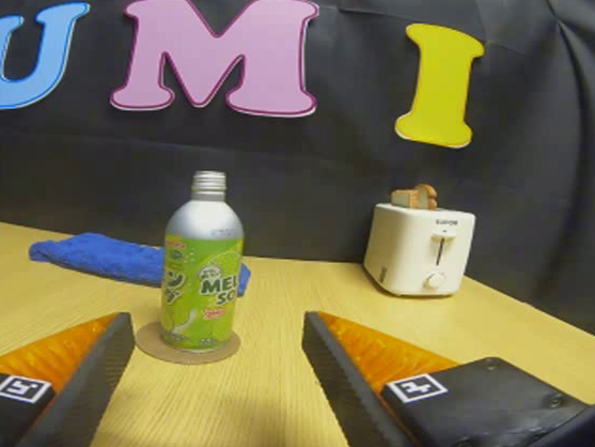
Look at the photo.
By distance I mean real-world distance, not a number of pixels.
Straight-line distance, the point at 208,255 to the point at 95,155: 45 centimetres.
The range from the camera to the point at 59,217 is 57 centimetres.
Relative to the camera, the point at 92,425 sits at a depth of 8 centimetres.
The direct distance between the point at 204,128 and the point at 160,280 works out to 31 centimetres.
